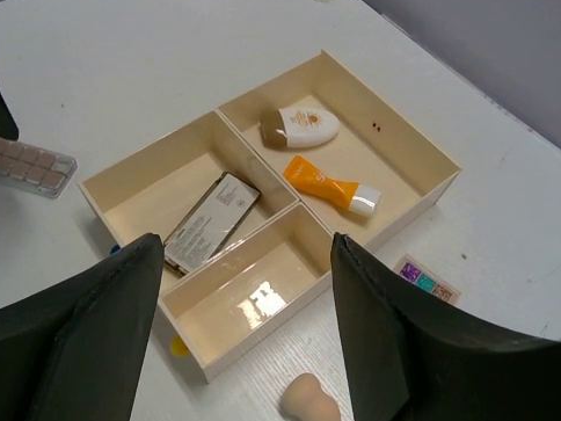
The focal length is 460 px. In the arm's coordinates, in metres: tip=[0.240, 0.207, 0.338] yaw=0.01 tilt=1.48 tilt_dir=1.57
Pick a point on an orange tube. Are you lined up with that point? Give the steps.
Orange tube: at (351, 196)
Going straight down, the gripper lands at: (237, 407)
Error right in the image ~ 0.118 m
Error up in the image ~ 0.211 m
Image right, in the arm's axes = (cos(yaw), sin(yaw)) = (cos(0.01), sin(0.01)) = (1.000, 0.010)
Image up, in the arm's axes = (-sin(yaw), cos(yaw)) = (-0.010, 1.000)
Move = error right * image right + error up * image up = 0.118 * (1.000, 0.010) + 0.211 * (-0.010, 1.000) = (0.116, 0.212) m
Goal = tip + move = (0.240, 0.207) + (0.116, 0.212) = (0.356, 0.419) m
Distance to move = sqrt(0.116**2 + 0.212**2) = 0.242 m
Lined up (within 0.02 m)? 0.242 >= 0.02, so no
